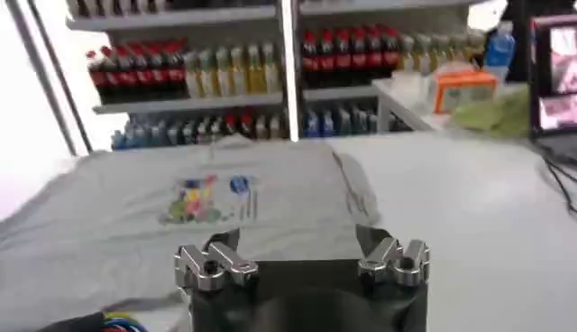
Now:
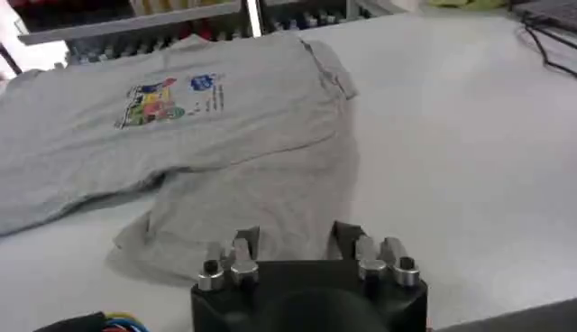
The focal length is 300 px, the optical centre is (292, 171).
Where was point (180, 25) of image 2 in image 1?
[226, 108]
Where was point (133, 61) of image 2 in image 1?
[183, 153]
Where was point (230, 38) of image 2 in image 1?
[268, 126]
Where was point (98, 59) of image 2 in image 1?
[151, 132]
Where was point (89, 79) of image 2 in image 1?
[144, 166]
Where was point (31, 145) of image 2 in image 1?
[85, 231]
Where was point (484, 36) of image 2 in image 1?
[506, 167]
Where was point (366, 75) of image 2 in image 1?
[391, 197]
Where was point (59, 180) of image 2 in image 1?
[104, 275]
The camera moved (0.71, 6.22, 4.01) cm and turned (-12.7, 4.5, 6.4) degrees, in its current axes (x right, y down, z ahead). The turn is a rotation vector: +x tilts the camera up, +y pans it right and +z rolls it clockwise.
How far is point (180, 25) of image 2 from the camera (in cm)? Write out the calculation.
Same point in image 1: (226, 108)
Lens distortion: small
Corrected for the turn = (226, 108) rotated by (12.7, -4.5, -6.4) degrees = (184, 42)
Disparity in y = 42 - 25 = 17 px
Pixels from centre = 42 - 171 = -129 px
Depth = (focal length × move down - pixels from centre × move ahead) / disparity = (300 × 6.22 - (-129) × 4.01) / 17 = (1866 - (-517.29)) / 17 = 2383.29 / 17 = 140.2 cm
